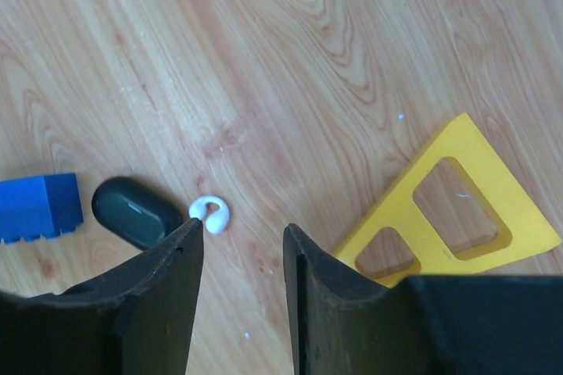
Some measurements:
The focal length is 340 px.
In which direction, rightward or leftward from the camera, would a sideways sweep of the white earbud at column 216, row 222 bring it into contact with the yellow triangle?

rightward

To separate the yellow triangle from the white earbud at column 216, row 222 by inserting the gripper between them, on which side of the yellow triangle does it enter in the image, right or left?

left

